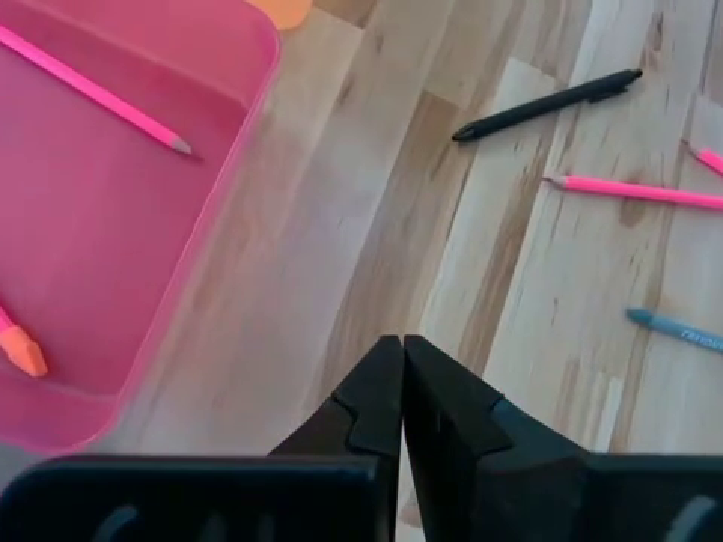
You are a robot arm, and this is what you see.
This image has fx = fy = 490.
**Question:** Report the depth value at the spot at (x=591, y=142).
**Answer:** 30.9 centimetres

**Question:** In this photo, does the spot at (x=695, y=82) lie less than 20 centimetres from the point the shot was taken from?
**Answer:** no

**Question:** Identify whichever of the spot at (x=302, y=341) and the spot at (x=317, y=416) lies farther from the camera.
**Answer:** the spot at (x=302, y=341)

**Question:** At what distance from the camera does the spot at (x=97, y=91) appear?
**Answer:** 24.2 centimetres

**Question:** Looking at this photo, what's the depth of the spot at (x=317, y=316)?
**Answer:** 25.5 centimetres

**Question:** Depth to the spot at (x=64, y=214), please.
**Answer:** 23.5 centimetres

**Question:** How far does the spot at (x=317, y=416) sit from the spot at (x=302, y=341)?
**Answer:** 18.5 centimetres

